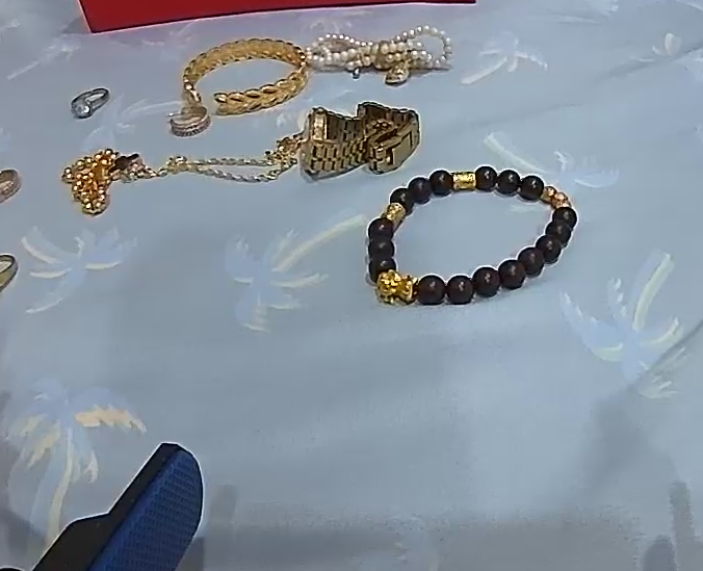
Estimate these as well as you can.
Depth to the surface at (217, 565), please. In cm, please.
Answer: About 13.2 centimeters.
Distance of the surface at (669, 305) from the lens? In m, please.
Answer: About 0.170 meters.
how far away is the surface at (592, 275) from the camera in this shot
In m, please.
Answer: About 0.181 meters.
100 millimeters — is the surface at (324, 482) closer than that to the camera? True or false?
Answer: False.
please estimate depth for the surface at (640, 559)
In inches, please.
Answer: About 4.7 inches.
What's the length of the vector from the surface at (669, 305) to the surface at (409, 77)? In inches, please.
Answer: About 6.2 inches.
